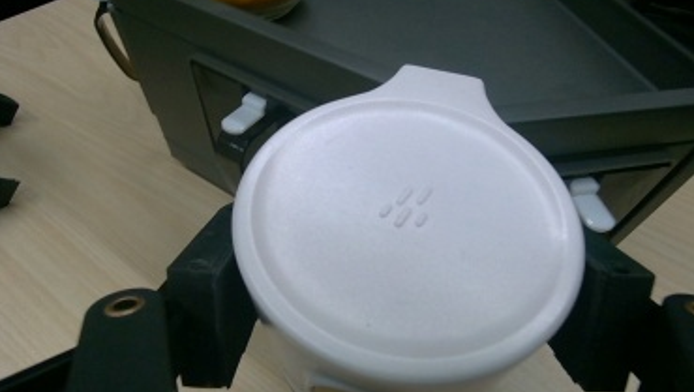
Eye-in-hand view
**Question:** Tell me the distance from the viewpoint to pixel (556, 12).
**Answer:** It's roughly 24.0 cm from the lens.

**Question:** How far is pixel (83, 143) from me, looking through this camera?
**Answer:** About 30.5 cm from the camera.

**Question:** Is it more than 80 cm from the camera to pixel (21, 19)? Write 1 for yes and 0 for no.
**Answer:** 0

